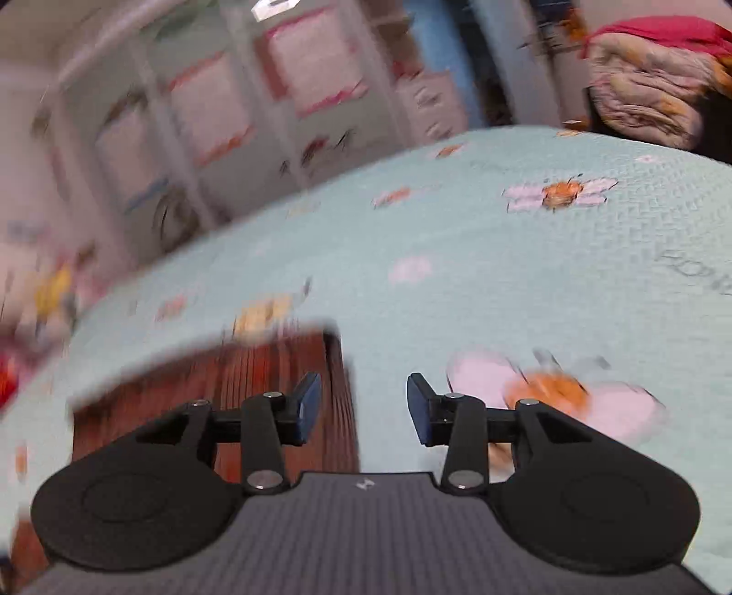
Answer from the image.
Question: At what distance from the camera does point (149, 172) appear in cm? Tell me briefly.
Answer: Estimated at 178.3 cm.

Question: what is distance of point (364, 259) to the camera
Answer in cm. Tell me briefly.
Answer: Approximately 46.3 cm.

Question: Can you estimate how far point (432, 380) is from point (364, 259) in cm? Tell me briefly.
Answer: Roughly 25.6 cm.

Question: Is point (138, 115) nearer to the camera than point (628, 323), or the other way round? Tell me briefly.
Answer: The nearer one is point (628, 323).

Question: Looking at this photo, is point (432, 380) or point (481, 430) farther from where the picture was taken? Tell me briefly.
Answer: Point (432, 380) is farther.

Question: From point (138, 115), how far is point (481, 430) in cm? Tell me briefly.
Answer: Just about 246.7 cm.

